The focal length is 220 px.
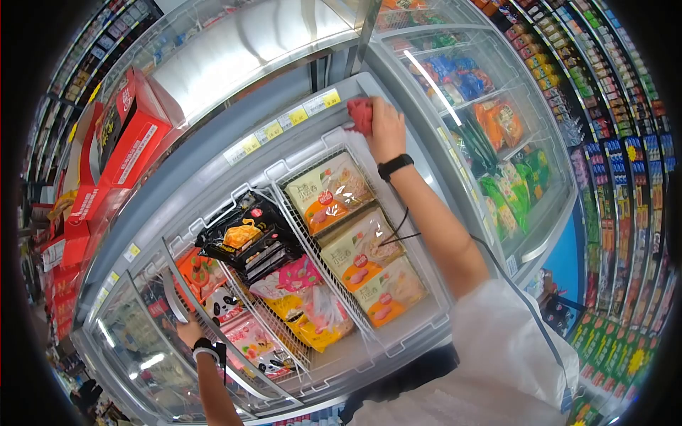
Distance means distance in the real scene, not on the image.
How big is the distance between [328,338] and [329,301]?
0.182m

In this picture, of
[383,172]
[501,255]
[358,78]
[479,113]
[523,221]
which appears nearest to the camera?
[383,172]

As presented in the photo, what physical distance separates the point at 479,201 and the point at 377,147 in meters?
0.335

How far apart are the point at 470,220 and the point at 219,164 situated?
638mm

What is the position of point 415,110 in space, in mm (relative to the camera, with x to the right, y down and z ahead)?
(156, -270, 473)

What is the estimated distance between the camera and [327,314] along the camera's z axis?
709 mm

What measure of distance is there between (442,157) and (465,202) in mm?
128

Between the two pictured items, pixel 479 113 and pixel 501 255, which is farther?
pixel 479 113

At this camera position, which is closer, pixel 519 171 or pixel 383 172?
pixel 383 172

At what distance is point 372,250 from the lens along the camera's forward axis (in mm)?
727

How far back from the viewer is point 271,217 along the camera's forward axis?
24.60 inches

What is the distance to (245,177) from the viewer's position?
510 mm

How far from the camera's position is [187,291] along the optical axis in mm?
444

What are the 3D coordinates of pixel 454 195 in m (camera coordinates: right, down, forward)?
(0.276, -0.068, 0.540)

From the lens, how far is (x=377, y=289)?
78.3 centimetres

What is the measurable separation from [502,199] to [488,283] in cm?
58.1

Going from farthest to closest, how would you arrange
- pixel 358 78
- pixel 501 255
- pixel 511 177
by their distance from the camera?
pixel 511 177 > pixel 501 255 > pixel 358 78

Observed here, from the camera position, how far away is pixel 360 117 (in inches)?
13.64

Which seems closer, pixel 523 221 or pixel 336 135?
pixel 336 135

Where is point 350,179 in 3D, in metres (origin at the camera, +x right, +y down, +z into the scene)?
(-0.005, -0.134, 0.714)

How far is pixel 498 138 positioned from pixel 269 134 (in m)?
1.011

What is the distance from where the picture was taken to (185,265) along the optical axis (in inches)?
24.54

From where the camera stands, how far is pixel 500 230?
671mm
